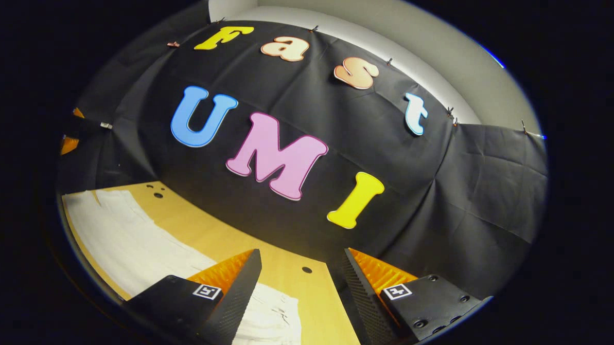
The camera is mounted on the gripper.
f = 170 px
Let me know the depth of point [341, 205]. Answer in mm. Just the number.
645
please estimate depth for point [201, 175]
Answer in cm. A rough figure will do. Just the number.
58
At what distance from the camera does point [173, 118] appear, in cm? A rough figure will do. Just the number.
52
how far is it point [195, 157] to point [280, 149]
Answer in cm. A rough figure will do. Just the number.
36
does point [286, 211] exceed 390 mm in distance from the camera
yes
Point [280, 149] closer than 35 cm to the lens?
no
